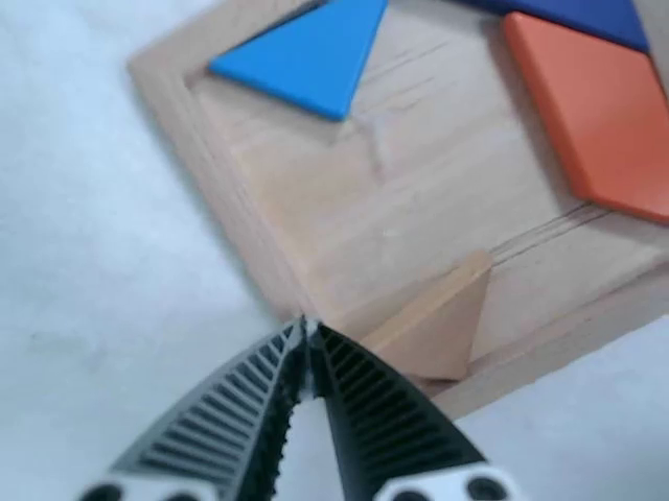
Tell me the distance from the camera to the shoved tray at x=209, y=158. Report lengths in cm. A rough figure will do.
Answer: 12 centimeters
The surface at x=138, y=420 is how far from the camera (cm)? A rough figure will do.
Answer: 13 centimeters
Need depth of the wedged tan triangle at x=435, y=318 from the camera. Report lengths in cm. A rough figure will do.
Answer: 13 centimeters
